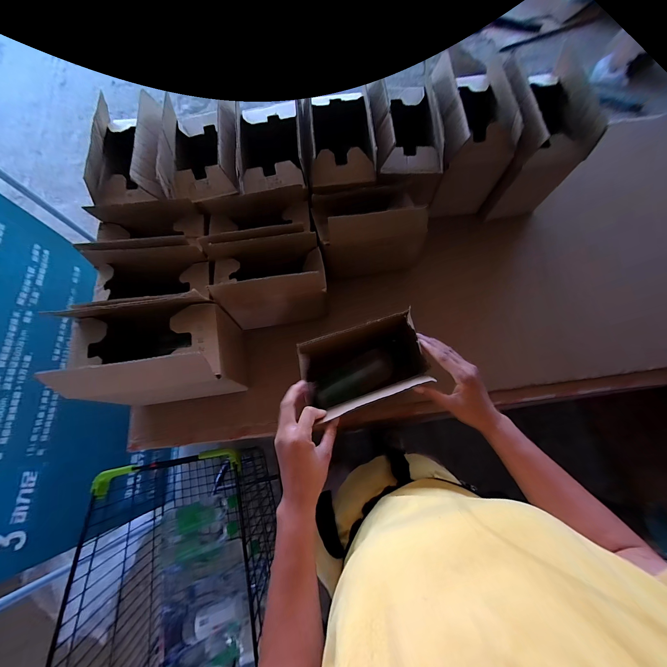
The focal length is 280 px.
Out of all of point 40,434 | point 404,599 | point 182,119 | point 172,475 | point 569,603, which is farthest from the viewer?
point 172,475

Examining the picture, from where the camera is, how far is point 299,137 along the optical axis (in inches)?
20.02

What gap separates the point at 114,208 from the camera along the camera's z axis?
1.678 ft

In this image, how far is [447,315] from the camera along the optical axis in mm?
1213

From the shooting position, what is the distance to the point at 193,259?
20.77 inches

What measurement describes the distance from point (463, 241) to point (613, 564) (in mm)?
801

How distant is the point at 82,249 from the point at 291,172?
0.391 m

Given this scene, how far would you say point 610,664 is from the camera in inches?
5.77

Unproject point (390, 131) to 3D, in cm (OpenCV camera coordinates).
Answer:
(10.4, -36.9, 51.3)

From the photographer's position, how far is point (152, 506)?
752mm

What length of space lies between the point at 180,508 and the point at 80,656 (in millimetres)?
301

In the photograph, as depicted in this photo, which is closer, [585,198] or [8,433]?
[8,433]

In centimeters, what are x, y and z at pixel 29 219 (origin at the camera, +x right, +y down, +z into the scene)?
(-72.4, -27.2, 66.9)

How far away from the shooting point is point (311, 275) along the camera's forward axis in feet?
1.538

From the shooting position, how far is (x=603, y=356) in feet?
2.208

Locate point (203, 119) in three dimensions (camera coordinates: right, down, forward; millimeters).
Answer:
(-274, -453, 593)

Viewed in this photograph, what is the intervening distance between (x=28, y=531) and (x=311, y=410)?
0.791m

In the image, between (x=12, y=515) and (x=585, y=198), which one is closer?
(x=12, y=515)

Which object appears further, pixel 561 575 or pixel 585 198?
pixel 585 198

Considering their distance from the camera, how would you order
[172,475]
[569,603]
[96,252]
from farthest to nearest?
[172,475], [96,252], [569,603]

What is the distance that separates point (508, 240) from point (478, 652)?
83.4cm

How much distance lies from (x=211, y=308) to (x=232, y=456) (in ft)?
1.096

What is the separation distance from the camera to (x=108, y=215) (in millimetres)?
530
